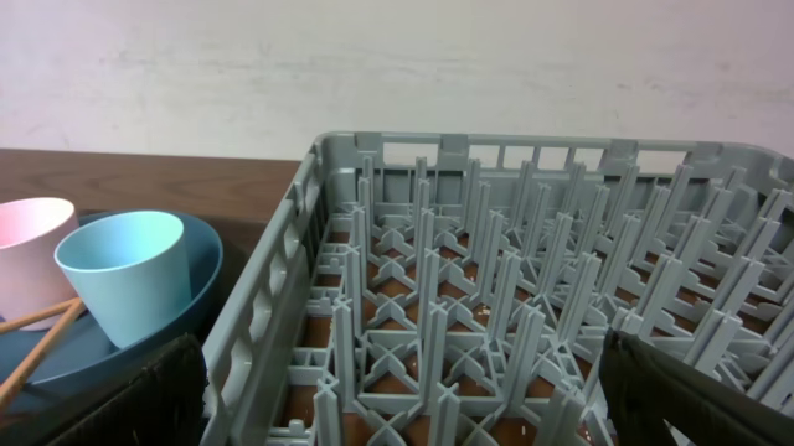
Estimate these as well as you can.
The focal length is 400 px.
Q: Left of the end effector or right of it, where's the pink cup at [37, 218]?
A: left
Q: Tell me how far into the scene the pink cup sits, measured from the camera. Round it.
A: 12 inches
Q: Left or right of the claw is the wooden chopstick at [45, 345]?
A: left
Q: Robot self-check: advance 1.9 inches in gripper direction; still short of the wooden chopstick at [45, 345]? Write 1 for yes and 0 for no.
A: 1
